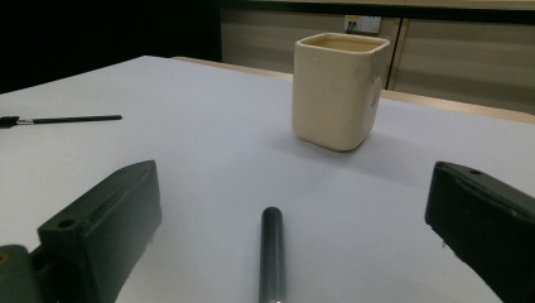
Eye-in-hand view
> width of the cup at (x=341, y=59)?
9.3 centimeters
> What distance separates the dark cylindrical pen at (x=271, y=244) from the cup at (x=341, y=59)?
17.1 centimeters
> Of the dark cylindrical pen at (x=271, y=244) and the cup at (x=341, y=59), which one is farther from the camera?
The cup
